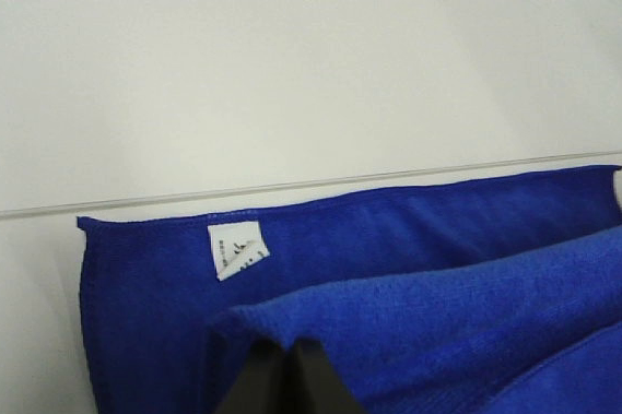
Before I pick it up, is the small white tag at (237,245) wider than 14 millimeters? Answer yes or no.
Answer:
Yes.
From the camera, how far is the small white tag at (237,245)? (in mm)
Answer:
About 243 millimeters.
